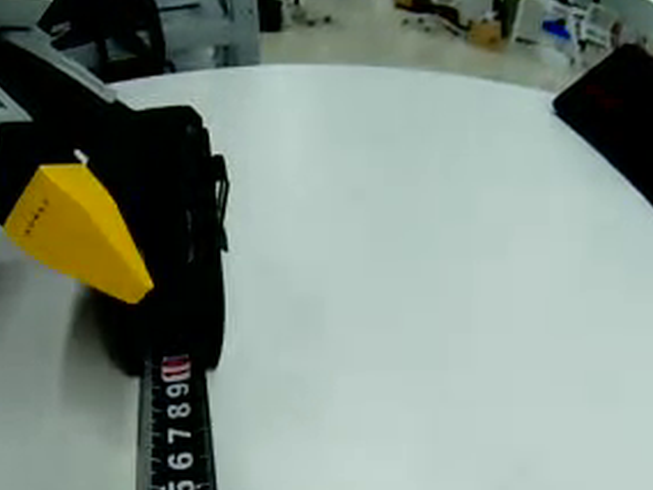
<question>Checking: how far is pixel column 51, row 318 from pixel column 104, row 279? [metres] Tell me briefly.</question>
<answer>About 0.067 m apart.</answer>
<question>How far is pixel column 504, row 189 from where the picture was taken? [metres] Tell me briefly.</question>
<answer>0.301 m from the camera.</answer>
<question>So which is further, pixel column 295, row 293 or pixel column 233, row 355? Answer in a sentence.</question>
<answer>Pixel column 295, row 293 is farther.</answer>
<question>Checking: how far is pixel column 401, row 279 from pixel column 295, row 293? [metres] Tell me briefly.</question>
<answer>Roughly 0.049 m in a straight line.</answer>
